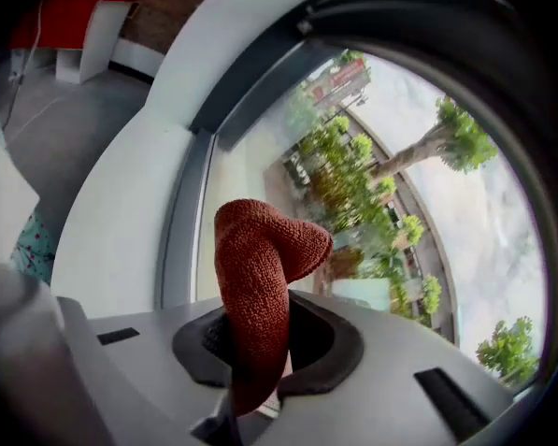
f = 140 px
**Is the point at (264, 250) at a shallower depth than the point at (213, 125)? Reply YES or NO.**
YES.

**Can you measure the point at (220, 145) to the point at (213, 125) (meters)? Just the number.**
0.110

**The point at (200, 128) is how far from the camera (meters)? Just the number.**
0.536

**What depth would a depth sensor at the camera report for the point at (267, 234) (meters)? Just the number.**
0.078

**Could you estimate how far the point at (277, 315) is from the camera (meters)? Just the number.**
0.070

